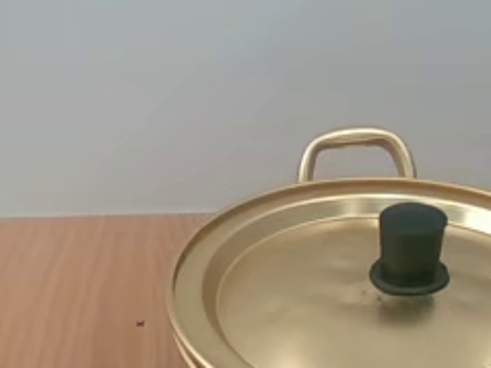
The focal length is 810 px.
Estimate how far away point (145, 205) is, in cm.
49.5
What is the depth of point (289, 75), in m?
0.451
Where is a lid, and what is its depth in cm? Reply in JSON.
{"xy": [364, 309], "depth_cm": 26.8}
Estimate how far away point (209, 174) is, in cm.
48.4
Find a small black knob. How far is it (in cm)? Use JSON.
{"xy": [409, 269], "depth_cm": 27.2}
